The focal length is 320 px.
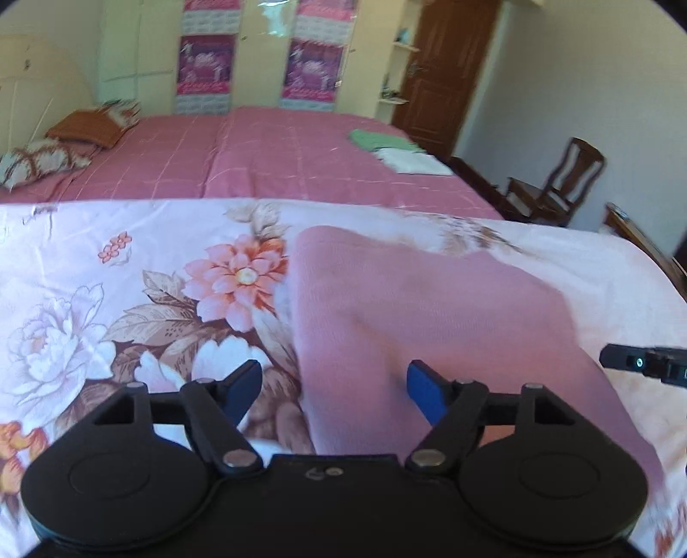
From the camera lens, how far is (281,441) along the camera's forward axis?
0.511 feet

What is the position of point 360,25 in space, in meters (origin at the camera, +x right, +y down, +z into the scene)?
(0.165, -1.795, 1.602)

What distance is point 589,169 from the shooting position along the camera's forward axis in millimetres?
1602

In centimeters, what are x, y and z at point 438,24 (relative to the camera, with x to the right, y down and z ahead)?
(89.1, -231.7, 194.4)

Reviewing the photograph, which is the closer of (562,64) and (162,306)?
(162,306)

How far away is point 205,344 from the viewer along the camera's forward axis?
184 mm

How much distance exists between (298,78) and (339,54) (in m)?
0.33

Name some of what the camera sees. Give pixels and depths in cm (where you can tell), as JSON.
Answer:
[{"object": "brown door", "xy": [447, 65], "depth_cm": 225.9}, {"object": "flowered sheet", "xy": [129, 279], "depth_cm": 20.1}, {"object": "floral sheet", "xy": [107, 309], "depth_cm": 18.0}, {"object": "pink garment", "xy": [430, 309]}]

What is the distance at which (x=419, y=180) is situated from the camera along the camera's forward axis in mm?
1077

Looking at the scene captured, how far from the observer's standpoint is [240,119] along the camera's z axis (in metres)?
1.29

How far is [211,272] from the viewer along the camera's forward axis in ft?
0.73

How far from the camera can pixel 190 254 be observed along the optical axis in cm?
23.3

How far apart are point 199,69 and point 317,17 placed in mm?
837

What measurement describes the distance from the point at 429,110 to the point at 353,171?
219.6 cm

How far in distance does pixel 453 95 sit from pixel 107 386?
3.31 meters

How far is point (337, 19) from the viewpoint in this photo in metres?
1.54

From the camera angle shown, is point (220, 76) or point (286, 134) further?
point (220, 76)

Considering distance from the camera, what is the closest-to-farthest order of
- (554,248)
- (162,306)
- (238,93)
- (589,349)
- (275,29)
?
(162,306), (589,349), (554,248), (275,29), (238,93)
